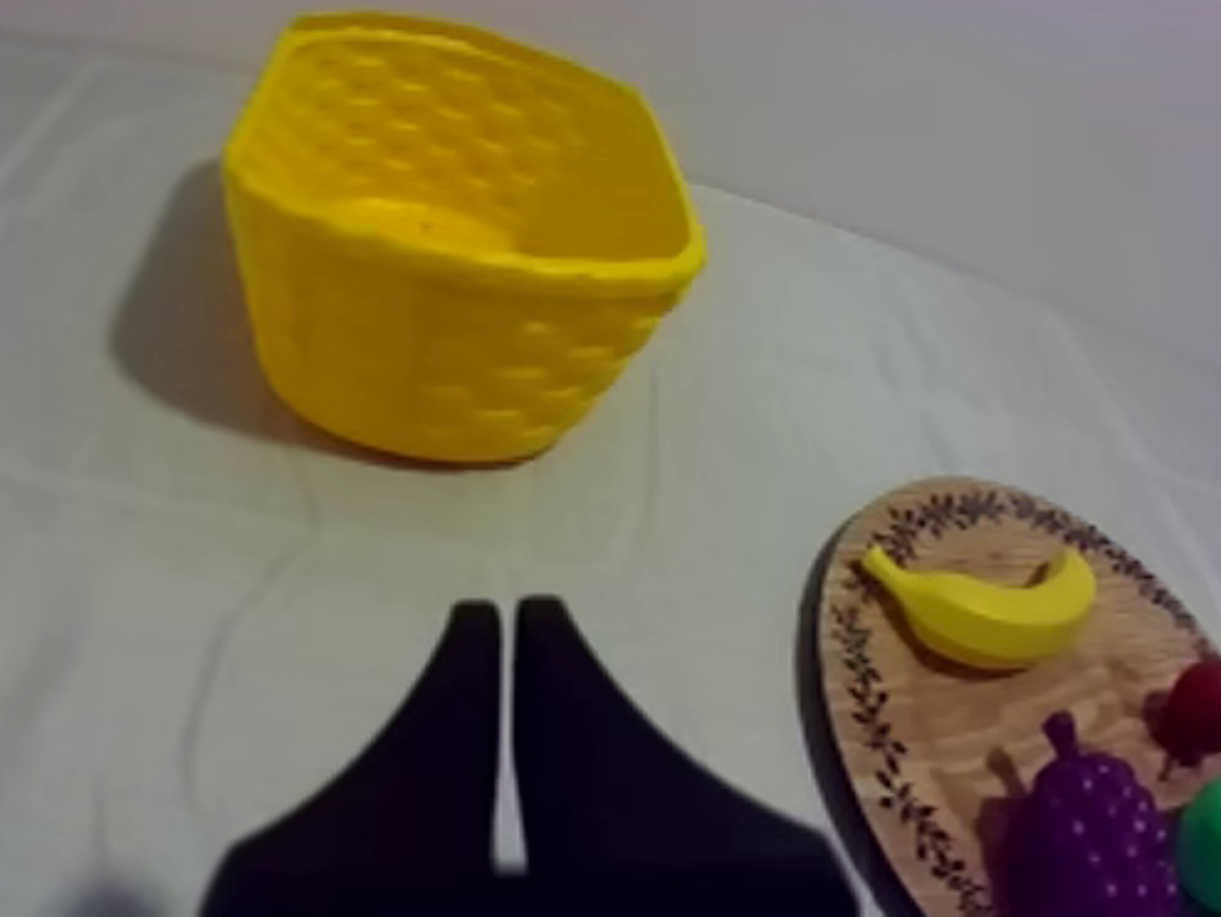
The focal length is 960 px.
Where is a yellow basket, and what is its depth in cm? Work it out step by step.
Location: (431, 334)
Edge pixels: (223, 166), (658, 323)
Size in pixels = sqrt((658 - 223)^2 + (323 - 166)^2) = 462 px
Actual size ≈ 17.5 cm
Depth = focal length * actual size / size in pixels = 960 * 17.5 / 462 = 36.4 cm
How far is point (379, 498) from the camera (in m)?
0.387
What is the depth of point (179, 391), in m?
0.401
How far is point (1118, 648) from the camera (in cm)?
43.8
